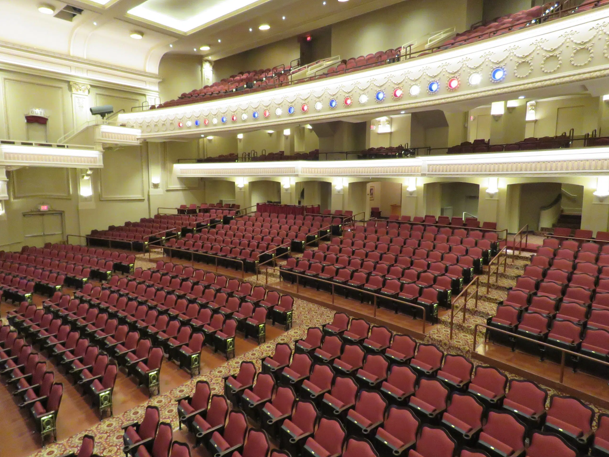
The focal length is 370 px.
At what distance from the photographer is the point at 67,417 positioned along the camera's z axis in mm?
5378

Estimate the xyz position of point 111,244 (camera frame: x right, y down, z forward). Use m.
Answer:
(-7.84, 0.64, 15.23)

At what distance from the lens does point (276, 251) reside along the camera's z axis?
1152 cm

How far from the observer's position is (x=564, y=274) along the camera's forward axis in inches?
287

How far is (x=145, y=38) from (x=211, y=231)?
9.98 metres

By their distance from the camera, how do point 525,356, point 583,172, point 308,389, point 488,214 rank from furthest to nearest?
1. point 488,214
2. point 583,172
3. point 525,356
4. point 308,389

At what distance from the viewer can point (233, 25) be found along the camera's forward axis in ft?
51.9

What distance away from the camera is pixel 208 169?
19.0 m

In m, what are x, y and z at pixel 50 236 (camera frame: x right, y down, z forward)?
(-10.45, 0.34, 15.39)

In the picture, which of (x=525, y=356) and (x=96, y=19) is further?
(x=96, y=19)

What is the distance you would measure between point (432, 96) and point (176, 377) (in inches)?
380

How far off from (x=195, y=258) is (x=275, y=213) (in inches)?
183

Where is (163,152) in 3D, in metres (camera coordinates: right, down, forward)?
(-7.30, -3.93, 19.45)

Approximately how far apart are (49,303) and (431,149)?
13228 millimetres

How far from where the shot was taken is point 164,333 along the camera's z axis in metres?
6.99

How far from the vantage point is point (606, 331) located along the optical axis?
209 inches

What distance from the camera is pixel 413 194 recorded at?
44.8ft

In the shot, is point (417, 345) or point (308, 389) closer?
point (308, 389)

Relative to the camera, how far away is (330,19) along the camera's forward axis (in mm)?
16442

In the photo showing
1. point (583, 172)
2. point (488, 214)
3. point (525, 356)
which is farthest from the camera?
point (488, 214)

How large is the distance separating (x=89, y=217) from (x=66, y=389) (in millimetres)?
12267

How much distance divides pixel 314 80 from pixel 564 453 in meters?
12.5
